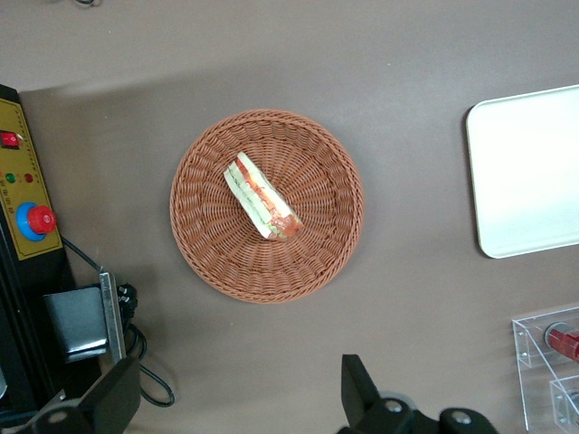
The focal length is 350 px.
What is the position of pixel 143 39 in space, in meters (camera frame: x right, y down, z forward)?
(-0.236, -0.289, 0.553)

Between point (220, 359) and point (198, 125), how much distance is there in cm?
40.3

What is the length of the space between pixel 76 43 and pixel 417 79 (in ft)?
1.801

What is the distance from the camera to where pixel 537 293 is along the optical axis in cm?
62.1

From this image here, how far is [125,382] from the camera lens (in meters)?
0.135

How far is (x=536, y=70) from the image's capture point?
57.8cm

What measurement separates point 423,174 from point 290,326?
13.69 inches

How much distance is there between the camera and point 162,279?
1.953ft

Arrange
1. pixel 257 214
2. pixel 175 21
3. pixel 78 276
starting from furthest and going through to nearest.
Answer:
pixel 78 276, pixel 175 21, pixel 257 214

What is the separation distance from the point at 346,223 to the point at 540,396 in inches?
19.46

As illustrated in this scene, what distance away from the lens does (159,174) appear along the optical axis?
576 mm

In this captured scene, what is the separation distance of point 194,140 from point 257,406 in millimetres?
478

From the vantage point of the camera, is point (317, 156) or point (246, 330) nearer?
point (317, 156)

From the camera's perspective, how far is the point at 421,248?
1.987 feet

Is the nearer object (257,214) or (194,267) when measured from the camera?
(257,214)

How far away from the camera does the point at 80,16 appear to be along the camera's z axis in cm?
54.7

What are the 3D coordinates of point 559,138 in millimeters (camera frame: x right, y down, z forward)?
(453, -140, 591)

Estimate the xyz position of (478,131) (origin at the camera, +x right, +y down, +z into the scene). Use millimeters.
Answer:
(312, -151, 585)

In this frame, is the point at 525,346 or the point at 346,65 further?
the point at 525,346

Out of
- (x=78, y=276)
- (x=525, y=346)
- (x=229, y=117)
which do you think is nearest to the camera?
(x=229, y=117)

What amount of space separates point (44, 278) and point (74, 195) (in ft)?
0.454

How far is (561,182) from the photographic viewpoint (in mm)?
600

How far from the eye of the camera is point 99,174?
22.55 inches
